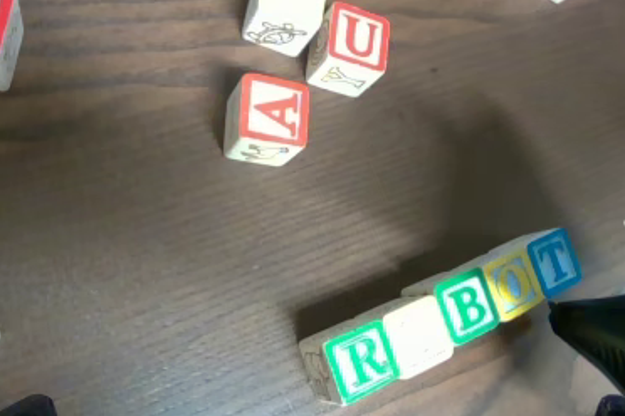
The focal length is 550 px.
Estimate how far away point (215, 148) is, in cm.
25.3
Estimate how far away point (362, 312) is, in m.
0.27
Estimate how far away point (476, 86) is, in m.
0.32
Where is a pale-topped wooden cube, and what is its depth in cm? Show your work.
Location: (266, 140)
Opposite edges: (227, 116), (308, 124)
Apparent span = sqrt((308 - 227)**2 + (124 - 116)**2) = 81 px
Actual span ~ 3.5 cm
Distance from the camera = focal length * actual span / apparent span = 550 * 3.5 / 81 = 23.8 cm
